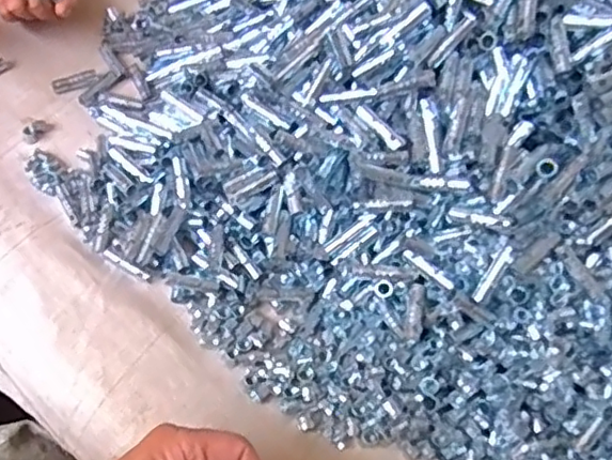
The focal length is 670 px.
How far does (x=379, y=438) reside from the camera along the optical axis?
1.601ft

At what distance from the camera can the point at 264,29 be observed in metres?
0.59

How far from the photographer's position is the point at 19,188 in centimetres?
51.5

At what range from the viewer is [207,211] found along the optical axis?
0.53 meters

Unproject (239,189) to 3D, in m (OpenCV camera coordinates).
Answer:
(-0.052, -0.031, 0.517)

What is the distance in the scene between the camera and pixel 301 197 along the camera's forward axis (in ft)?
1.72

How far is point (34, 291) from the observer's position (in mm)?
469

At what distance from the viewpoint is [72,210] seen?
20.34 inches

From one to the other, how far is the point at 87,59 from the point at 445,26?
11.97 inches

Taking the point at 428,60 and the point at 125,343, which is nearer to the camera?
the point at 125,343

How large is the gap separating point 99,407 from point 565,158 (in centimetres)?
36.3

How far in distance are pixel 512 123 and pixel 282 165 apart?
0.16m

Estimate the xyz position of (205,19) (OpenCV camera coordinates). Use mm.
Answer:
(-95, -195, 626)

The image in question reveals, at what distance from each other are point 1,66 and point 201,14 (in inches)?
7.53

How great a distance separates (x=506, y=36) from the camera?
52.5cm

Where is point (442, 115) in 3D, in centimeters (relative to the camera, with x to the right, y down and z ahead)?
(9.3, -8.2, 52.1)

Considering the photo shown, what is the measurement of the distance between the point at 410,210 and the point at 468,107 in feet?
0.27

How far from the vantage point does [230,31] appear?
613 mm

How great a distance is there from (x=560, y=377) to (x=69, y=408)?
1.087 feet
